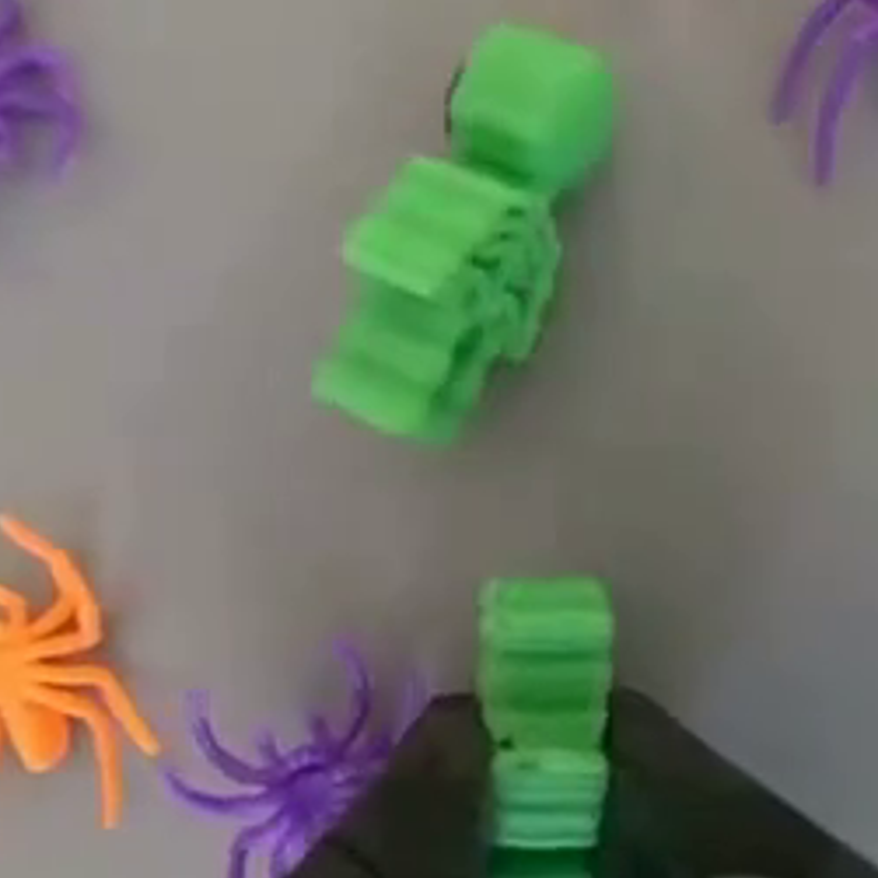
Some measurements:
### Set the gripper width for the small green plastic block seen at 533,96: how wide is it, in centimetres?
1.4 centimetres

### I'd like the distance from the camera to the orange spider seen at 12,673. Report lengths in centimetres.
11.6 centimetres

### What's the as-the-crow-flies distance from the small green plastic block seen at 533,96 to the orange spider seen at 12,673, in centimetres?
7.5 centimetres

